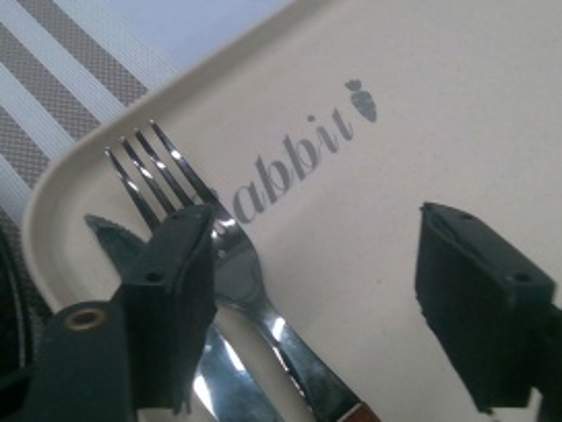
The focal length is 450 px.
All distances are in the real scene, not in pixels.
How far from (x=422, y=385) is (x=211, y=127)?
11.1cm

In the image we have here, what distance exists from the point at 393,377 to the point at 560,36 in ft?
0.516

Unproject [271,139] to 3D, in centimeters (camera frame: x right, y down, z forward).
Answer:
(-0.3, -2.6, 16.3)

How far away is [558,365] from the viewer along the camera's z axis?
2.50 inches

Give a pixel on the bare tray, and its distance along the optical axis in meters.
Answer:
(503, 89), 0.175 meters

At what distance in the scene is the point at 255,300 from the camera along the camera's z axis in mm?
139

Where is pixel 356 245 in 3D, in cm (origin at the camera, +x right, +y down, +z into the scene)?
(2.5, 1.1, 14.8)

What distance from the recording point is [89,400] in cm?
5.2

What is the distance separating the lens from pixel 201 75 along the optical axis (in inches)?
6.51

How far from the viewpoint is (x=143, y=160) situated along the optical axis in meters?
0.158

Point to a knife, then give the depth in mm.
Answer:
(232,400), 126 mm

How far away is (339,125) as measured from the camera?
167 mm

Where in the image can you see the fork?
(238, 276)

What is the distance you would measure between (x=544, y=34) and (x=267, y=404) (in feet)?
0.596

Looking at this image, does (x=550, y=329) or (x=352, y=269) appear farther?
(x=352, y=269)

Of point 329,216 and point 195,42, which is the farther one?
point 195,42

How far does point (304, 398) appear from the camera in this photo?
0.414 feet

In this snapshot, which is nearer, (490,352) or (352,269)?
(490,352)

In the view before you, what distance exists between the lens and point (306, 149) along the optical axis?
6.39 inches

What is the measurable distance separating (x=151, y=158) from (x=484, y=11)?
0.499ft
